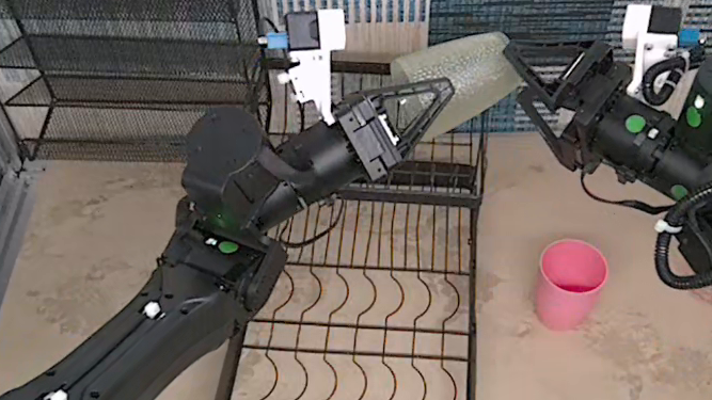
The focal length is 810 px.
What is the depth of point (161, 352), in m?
0.550
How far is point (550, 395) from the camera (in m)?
0.964
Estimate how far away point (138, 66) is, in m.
1.163
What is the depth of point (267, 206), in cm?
64.6
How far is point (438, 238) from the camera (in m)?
1.097
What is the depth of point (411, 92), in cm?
66.8
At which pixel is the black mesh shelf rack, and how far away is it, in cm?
(106, 38), 112.8 cm
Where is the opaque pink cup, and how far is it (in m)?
(568, 287), 0.943 m
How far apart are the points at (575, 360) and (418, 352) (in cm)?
20.1
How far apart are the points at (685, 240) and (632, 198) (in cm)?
7.6
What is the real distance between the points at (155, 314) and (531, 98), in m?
0.402
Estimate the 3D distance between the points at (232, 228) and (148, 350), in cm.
13.1
